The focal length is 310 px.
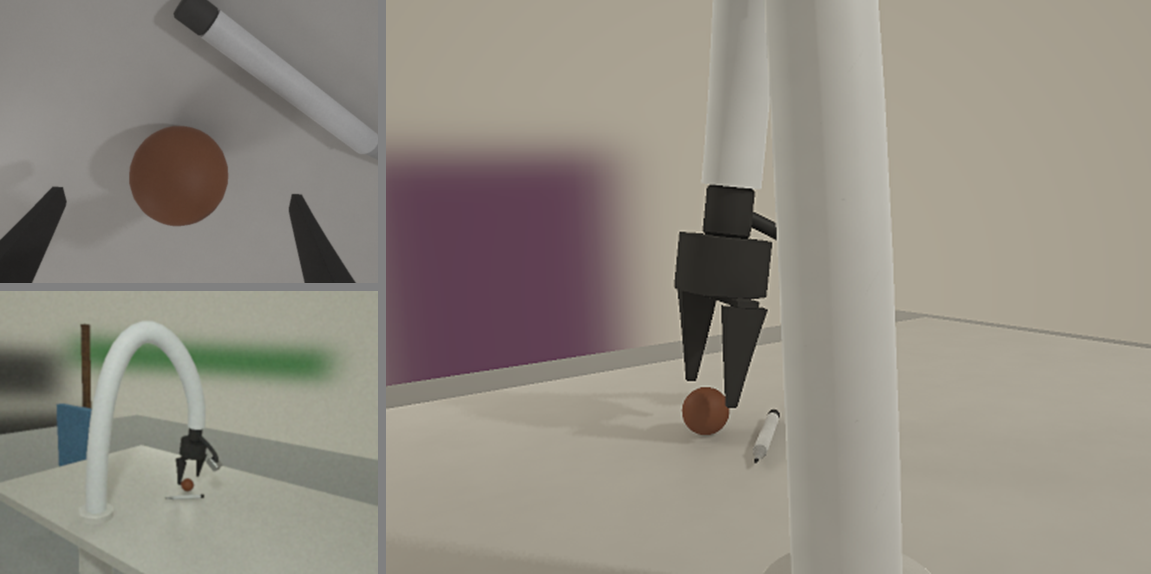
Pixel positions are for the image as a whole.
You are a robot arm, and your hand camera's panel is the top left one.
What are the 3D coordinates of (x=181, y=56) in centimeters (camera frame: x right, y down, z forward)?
(-0.3, -3.5, 12.4)

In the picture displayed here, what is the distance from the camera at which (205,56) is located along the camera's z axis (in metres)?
0.122

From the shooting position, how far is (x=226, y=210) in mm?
185

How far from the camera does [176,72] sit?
0.129m

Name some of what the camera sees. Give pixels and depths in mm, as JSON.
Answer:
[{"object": "ball", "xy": [179, 176], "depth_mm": 116}, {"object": "marker", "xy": [277, 74], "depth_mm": 112}]

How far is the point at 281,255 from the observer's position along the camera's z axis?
0.211 m

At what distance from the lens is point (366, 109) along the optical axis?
0.426 ft

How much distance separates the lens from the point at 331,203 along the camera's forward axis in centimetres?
17.2

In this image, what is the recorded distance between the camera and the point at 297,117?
0.448ft

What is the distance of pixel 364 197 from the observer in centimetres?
16.6
